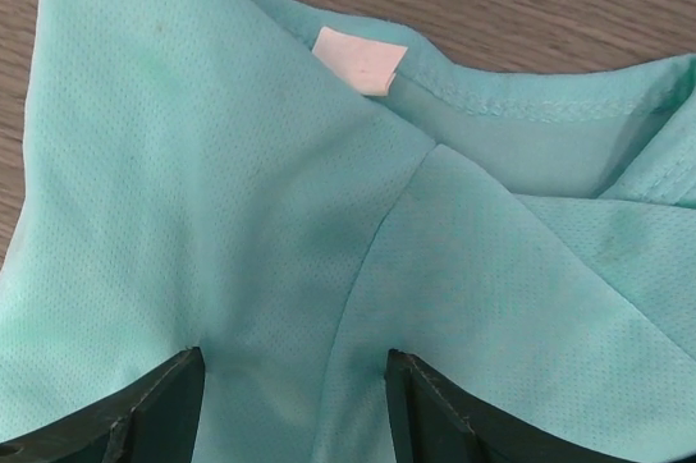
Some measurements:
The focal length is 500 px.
Hey, can you tell whether the gripper is left or right of the small pale tag at pixel (360, 60) in this picture? Left.
The small pale tag at pixel (360, 60) won't move. To reach it, does the mint-teal t-shirt at pixel (276, 252) go up or down in the image? Up.
